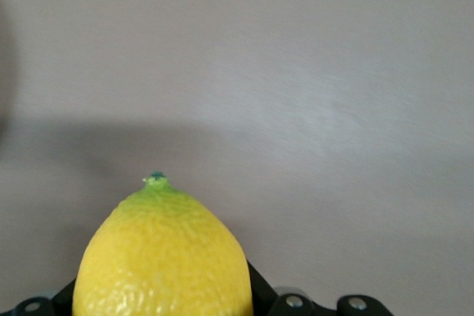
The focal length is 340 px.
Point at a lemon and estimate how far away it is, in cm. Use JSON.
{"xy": [163, 281], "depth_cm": 9.9}
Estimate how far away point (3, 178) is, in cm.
23.7
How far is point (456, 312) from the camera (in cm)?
23.1
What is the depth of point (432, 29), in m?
0.225
